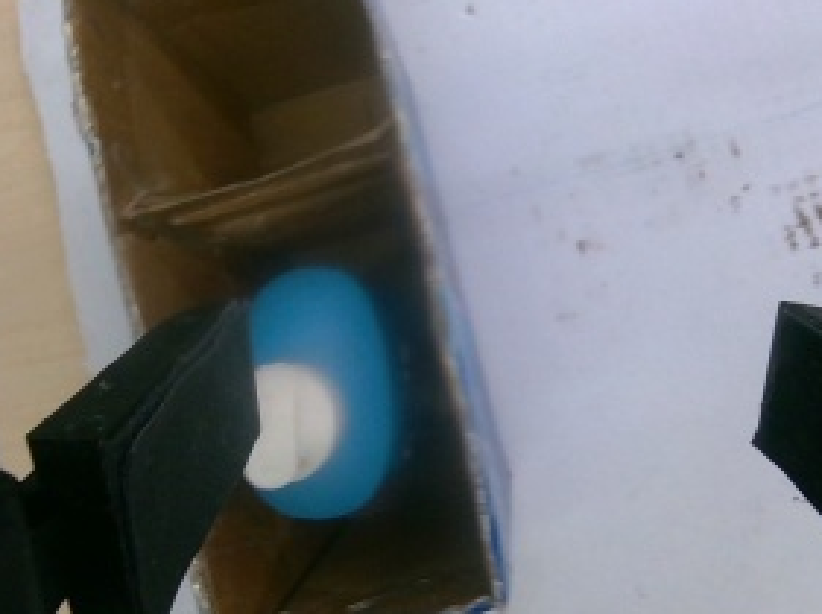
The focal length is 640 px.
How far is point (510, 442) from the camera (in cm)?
36.2
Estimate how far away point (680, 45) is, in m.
0.367
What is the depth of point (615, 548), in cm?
35.6
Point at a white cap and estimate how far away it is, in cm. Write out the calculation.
Position in the image: (299, 404)
Edge pixels: (287, 483), (301, 367)
Span in the image = √((301 − 287)² + (483 − 367)²) = 117 px
Physical span ≈ 3.1 cm
Distance from the camera = focal length × physical span / span in the image = 640 × 3.1 / 117 = 17.0 cm
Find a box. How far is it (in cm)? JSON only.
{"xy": [250, 115], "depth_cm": 37.6}
